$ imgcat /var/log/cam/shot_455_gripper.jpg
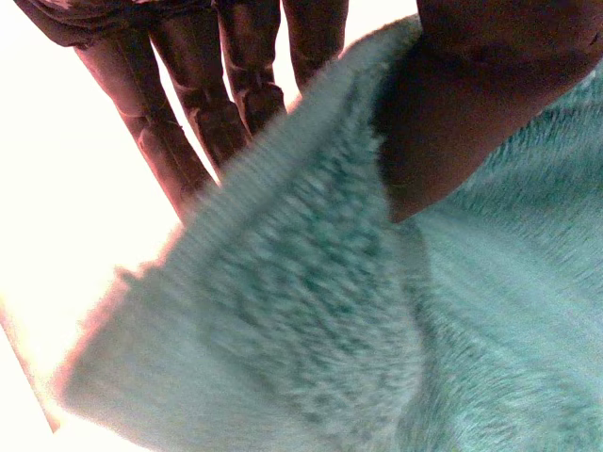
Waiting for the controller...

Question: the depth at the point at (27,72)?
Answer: 22.4 in

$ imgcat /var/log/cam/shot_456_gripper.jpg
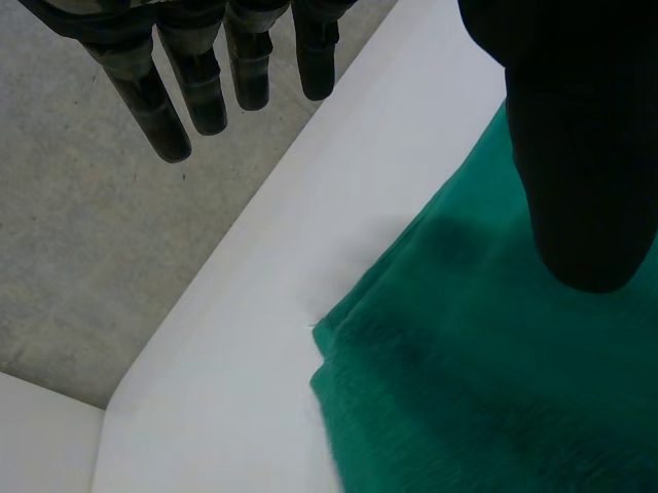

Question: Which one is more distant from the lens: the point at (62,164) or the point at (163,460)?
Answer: the point at (62,164)

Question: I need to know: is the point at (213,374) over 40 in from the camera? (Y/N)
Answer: N

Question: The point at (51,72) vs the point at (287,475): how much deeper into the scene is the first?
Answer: 10.9 in

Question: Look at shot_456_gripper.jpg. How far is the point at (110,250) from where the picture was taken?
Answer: 22.6 in

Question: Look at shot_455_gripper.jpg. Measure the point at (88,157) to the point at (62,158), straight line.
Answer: 1.5 in

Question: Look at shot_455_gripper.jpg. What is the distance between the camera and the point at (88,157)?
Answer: 23.6 in

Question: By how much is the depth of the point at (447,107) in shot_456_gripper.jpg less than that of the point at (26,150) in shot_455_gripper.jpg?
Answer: 9.9 in

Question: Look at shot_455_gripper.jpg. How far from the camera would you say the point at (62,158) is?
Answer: 23.3 in

